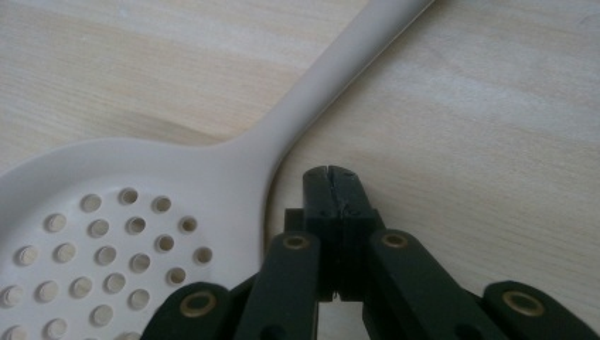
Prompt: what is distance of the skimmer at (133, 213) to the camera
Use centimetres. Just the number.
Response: 13

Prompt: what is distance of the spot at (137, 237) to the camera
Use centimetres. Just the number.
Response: 12

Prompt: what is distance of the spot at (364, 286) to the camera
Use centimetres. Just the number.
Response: 8

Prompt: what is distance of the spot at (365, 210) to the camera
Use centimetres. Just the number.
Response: 8

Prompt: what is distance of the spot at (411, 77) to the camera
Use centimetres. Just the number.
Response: 11

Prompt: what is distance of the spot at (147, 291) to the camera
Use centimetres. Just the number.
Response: 12

